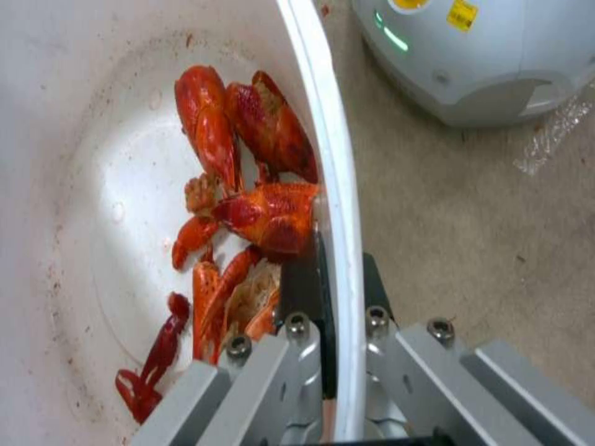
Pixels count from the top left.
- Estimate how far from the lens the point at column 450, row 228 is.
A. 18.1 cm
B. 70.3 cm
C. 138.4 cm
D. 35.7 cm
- B. 70.3 cm
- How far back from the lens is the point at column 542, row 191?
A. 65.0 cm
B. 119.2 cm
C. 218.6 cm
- A. 65.0 cm
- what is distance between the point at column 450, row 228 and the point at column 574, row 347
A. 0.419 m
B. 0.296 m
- B. 0.296 m
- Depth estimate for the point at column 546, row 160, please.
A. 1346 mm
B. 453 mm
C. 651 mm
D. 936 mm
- C. 651 mm
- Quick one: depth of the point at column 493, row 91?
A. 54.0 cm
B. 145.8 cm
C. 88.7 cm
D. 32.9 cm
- A. 54.0 cm
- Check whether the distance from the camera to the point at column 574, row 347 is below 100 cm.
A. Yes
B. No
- A. Yes
